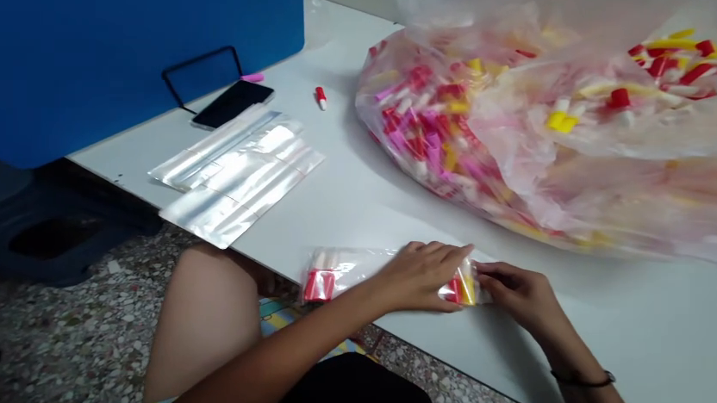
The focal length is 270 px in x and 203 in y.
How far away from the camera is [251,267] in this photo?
0.41 metres

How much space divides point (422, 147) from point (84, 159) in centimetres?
50.5

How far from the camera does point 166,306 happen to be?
0.34 meters

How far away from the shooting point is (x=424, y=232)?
40.2 centimetres

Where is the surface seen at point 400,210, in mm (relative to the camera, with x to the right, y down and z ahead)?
(63, 17, 415)

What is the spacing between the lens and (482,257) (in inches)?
15.63

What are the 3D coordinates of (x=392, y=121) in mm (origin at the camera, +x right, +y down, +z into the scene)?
(49, -157, 397)

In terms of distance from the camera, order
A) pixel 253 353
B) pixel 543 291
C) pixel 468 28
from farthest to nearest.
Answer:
pixel 468 28 → pixel 543 291 → pixel 253 353

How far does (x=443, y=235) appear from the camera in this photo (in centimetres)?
40.5

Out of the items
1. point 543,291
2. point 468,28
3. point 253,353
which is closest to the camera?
point 253,353

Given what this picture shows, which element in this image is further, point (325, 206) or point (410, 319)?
point (325, 206)

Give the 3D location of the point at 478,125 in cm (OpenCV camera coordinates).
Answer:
(13.3, -11.3, 30.7)

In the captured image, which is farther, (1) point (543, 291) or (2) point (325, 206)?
(2) point (325, 206)

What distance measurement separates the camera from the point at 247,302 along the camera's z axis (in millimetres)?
366

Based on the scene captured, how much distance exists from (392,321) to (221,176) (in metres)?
0.33

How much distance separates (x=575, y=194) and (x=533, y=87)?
193mm

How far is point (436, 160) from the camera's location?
38.1 centimetres

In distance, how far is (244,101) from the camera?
1.604 ft

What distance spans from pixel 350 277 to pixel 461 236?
0.614 ft

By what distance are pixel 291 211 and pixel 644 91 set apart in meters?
0.50

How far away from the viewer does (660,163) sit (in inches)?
11.57

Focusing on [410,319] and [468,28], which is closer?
[410,319]

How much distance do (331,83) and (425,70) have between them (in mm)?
261
